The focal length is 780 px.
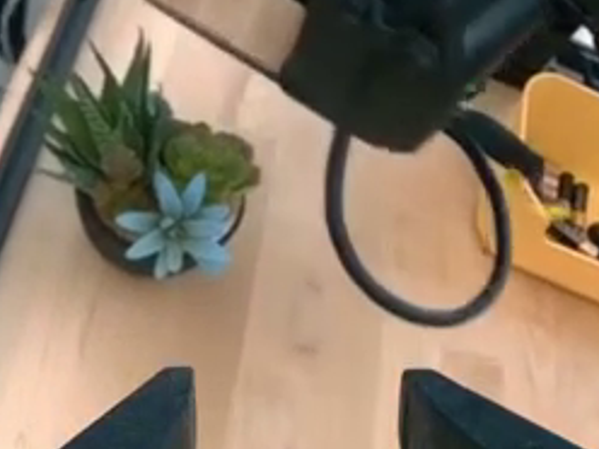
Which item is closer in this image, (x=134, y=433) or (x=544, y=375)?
(x=134, y=433)

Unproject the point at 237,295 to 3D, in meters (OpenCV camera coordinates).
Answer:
(-0.041, 0.047, 0.509)

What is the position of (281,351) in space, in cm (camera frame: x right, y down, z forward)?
(-1.3, 8.2, 50.1)

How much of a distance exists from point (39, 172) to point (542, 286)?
38.3 centimetres

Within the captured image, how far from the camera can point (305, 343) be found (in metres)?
0.509

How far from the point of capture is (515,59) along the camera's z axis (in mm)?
710

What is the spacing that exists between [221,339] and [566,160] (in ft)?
1.147

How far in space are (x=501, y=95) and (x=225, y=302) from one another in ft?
1.138

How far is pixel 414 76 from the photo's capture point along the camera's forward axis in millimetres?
258

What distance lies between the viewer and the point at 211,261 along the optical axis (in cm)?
41.2

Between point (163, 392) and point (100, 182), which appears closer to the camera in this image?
point (163, 392)

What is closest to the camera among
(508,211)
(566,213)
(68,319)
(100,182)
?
(100,182)

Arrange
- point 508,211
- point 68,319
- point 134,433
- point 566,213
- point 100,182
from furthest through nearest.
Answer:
point 566,213 > point 508,211 > point 68,319 > point 100,182 > point 134,433

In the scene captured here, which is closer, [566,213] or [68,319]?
[68,319]

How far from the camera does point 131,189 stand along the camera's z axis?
41.2cm

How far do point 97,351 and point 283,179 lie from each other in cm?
19.6

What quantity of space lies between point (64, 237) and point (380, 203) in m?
0.240

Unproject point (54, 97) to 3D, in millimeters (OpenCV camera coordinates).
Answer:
(-133, -68, 417)

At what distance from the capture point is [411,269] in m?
0.578

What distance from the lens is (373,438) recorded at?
493mm

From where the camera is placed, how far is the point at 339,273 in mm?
550

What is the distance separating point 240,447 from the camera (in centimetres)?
45.5

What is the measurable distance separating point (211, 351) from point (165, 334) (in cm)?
3.0
